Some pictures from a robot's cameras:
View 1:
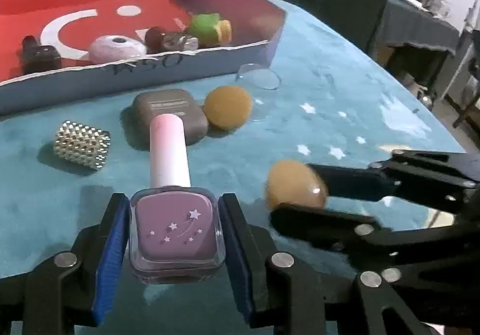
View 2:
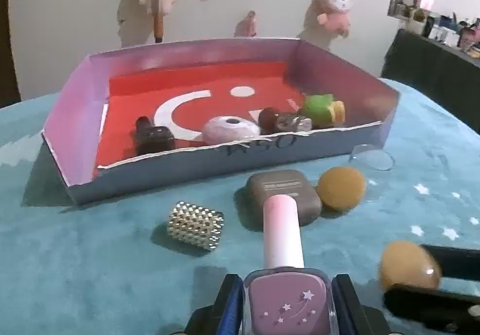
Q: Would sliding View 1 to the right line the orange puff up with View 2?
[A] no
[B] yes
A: B
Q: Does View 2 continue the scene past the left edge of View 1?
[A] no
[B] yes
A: B
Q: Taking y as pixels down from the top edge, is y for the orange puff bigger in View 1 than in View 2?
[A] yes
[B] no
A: B
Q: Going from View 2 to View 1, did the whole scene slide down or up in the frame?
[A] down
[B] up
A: B
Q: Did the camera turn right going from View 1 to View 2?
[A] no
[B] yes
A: A
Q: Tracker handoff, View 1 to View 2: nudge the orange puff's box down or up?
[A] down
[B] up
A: A
